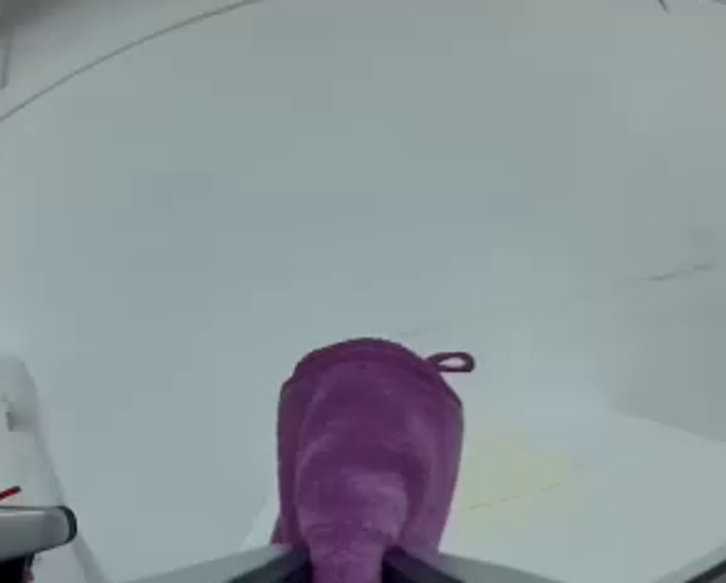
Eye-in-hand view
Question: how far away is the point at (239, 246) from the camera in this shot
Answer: About 93.8 centimeters

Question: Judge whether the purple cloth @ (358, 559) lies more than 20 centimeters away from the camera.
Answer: No

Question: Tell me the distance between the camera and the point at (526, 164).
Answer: About 98.0 centimeters

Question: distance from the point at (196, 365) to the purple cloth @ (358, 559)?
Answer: About 92.5 centimeters

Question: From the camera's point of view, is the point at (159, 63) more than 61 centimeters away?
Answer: Yes

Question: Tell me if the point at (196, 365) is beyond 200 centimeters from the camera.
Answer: No

